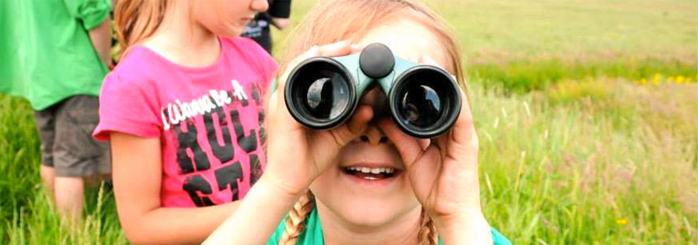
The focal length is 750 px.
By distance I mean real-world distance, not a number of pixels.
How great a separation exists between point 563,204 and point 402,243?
164 cm

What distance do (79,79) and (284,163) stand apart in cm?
233

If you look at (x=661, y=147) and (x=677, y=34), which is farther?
(x=677, y=34)

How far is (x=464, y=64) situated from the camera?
1.87 meters

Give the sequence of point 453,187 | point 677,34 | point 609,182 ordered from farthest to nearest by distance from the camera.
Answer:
point 677,34, point 609,182, point 453,187

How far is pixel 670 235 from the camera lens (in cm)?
289

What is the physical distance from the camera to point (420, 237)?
1688 millimetres

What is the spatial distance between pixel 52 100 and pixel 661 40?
684cm

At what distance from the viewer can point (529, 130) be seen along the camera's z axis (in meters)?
4.09

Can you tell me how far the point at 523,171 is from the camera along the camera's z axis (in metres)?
3.44

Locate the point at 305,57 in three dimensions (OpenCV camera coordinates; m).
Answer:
(-0.08, -0.12, 1.36)

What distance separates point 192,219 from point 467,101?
103 centimetres

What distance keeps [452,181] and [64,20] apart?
8.53 feet

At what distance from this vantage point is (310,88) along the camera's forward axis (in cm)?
138

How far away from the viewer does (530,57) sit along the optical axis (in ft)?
24.1

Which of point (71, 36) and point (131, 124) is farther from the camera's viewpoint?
point (71, 36)

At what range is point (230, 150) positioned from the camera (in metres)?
2.26

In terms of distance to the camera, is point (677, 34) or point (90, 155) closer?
point (90, 155)

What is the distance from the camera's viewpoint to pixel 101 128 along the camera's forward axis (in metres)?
2.03

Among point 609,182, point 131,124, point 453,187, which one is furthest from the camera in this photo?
point 609,182

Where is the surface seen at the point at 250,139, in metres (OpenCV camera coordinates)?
(-0.31, 0.05, 2.34)

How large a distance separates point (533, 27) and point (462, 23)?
7.52ft

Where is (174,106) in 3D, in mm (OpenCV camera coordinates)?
(-498, -47, 2146)
